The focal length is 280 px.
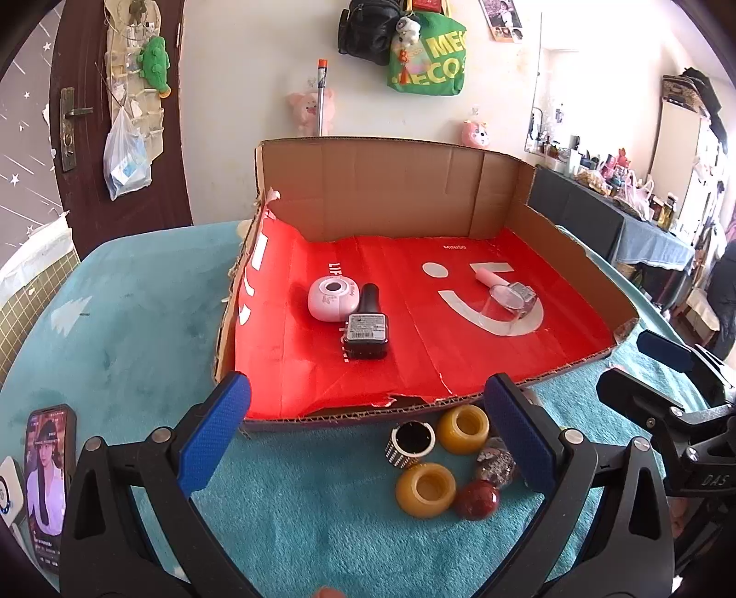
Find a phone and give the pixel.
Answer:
(48, 483)

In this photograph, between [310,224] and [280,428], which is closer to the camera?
[280,428]

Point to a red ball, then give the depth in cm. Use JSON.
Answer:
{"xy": [478, 499], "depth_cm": 12.2}

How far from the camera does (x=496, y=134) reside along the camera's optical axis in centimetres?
115.7

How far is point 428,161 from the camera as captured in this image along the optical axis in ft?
1.069

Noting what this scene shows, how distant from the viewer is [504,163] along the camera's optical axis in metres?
0.336

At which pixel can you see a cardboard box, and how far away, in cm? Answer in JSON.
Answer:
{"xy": [391, 193], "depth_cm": 34.6}

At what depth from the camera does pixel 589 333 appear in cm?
24.4

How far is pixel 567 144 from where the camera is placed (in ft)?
3.840

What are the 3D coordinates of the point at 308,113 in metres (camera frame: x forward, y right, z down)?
(0.985, -0.235, -0.745)

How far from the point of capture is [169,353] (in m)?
0.206

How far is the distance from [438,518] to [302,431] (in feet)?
0.343

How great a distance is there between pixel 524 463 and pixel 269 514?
0.466 feet

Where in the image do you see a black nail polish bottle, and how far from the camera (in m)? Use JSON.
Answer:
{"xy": [366, 324], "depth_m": 0.222}

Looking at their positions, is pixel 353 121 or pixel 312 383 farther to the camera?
pixel 353 121

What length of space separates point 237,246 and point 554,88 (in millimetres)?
1697

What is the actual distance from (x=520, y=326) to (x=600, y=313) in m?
0.105

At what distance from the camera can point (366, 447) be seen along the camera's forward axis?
16.7 centimetres

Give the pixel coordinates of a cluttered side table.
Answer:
(621, 216)

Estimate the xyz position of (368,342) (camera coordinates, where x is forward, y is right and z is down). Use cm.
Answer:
(21.1, 0.2, 3.7)

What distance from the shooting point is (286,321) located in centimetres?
22.8

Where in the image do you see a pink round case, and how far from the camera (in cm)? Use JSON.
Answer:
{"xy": [332, 298], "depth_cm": 24.1}

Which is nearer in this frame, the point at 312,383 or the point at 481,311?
the point at 312,383
